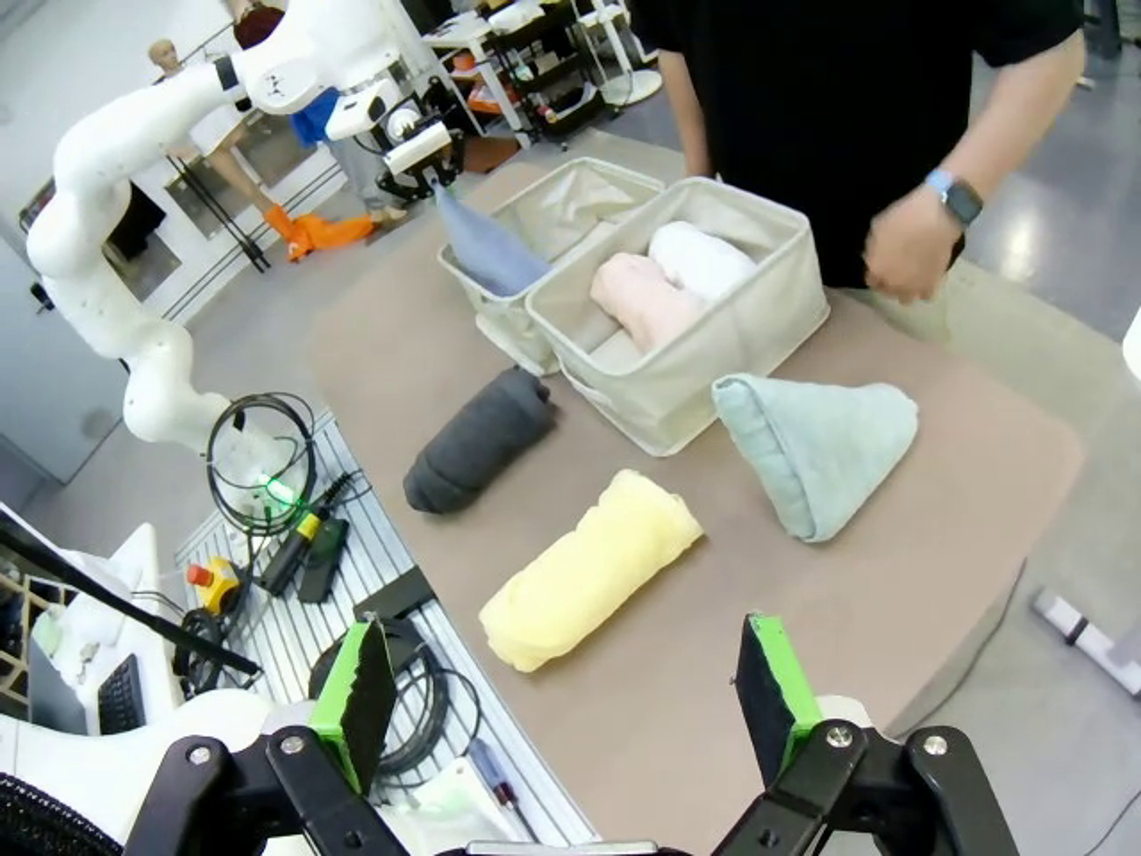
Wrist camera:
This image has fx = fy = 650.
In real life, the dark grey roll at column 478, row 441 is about 22 centimeters long.
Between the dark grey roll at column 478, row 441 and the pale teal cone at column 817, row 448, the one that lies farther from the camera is the dark grey roll.
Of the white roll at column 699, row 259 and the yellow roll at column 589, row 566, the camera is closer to the yellow roll.
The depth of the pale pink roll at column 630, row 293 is 75 centimeters.
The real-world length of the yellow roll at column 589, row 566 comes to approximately 22 centimeters.
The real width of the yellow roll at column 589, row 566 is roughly 9 centimeters.
